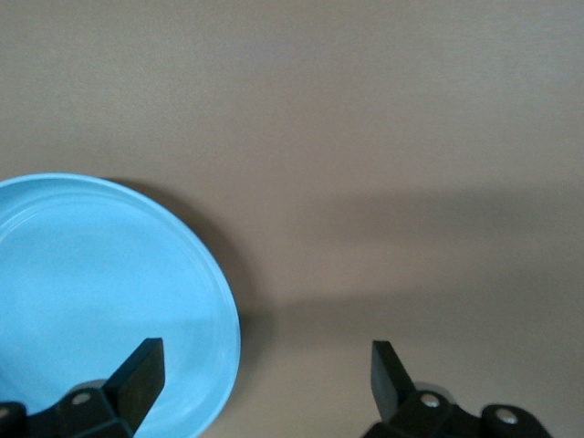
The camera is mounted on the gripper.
**Question:** Say the depth of pixel (553,291).
A: 39.6 centimeters B: 23.0 centimeters
**Answer:** B

**Question:** How far is pixel (240,394) from pixel (553,291)?
A: 22.4 centimeters B: 12.4 centimeters
**Answer:** A

**Question:** Pixel (240,394) and pixel (15,114): which of them is farther from the lens?
A: pixel (15,114) B: pixel (240,394)
**Answer:** B

**Question:** If I'm looking through this camera, how far away is pixel (157,244)?
A: 32.2 centimeters B: 22.3 centimeters
**Answer:** B

**Question:** Find the distance between pixel (177,313) and the camera.
A: 12.2 centimeters B: 23.3 centimeters
**Answer:** B

